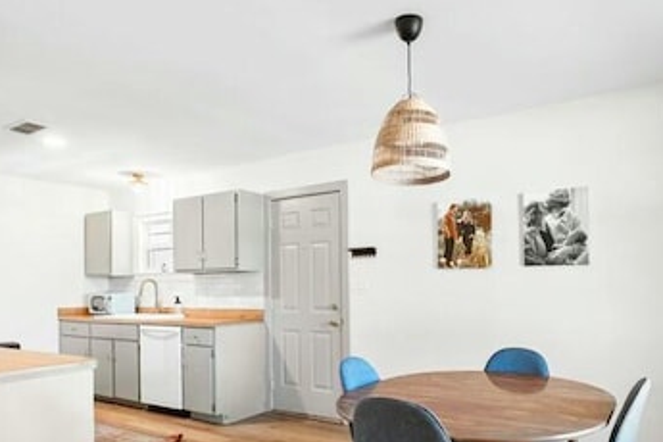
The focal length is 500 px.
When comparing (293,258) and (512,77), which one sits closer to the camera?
(512,77)

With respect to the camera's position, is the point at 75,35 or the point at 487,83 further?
the point at 487,83

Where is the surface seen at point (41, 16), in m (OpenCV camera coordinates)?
(-1.27, -0.88, 2.40)

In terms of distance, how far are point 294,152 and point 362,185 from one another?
803 millimetres

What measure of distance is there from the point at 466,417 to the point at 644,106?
2.50 meters

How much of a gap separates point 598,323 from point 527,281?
0.52 metres

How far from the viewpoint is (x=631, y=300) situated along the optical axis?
3.06 m

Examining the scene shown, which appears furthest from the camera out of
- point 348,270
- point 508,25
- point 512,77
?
point 348,270

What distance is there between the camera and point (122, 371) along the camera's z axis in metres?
4.93

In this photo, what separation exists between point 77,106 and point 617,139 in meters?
3.50

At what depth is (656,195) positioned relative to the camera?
121 inches

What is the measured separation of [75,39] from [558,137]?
2.90 m

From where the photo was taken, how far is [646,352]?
2.97m

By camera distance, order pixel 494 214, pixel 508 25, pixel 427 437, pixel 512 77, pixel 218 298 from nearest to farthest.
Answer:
pixel 427 437 → pixel 508 25 → pixel 512 77 → pixel 494 214 → pixel 218 298

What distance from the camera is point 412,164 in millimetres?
2239

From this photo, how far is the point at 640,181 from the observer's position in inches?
123

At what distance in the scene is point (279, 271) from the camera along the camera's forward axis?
480 centimetres

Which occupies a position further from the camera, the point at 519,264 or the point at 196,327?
the point at 196,327

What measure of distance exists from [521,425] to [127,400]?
4.36 meters

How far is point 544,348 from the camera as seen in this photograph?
130 inches

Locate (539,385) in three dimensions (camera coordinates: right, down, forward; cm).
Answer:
(96, 76, 222)

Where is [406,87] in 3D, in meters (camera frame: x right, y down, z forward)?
(0.47, -0.80, 3.22)

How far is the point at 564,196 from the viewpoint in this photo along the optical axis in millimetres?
3360
